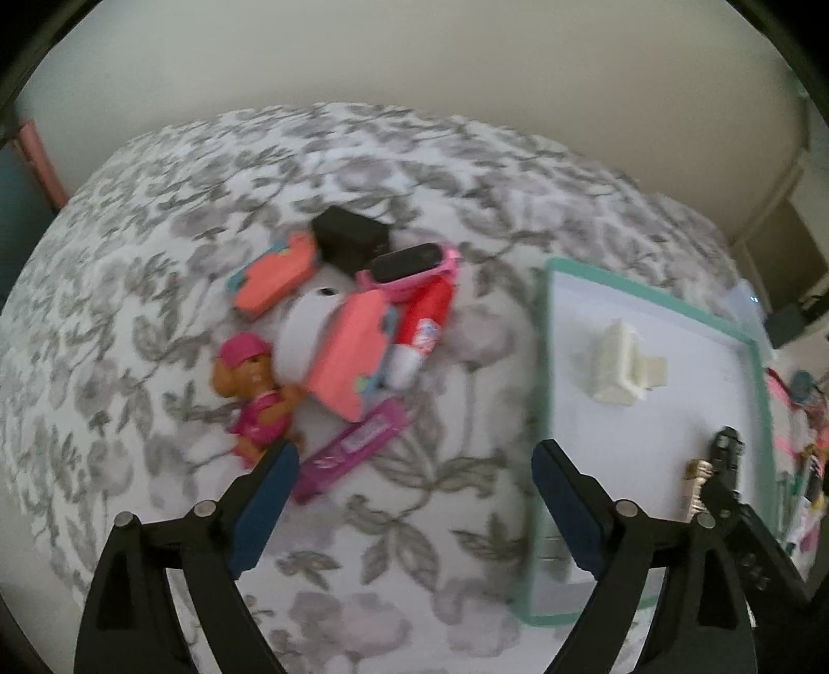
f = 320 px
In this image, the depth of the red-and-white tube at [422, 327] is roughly 7 inches.
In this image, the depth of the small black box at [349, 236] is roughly 7 inches.
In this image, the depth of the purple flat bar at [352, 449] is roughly 6 inches.
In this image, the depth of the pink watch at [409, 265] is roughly 7 inches.
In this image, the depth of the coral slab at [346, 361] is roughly 6 inches.
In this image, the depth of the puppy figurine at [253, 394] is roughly 6 inches.
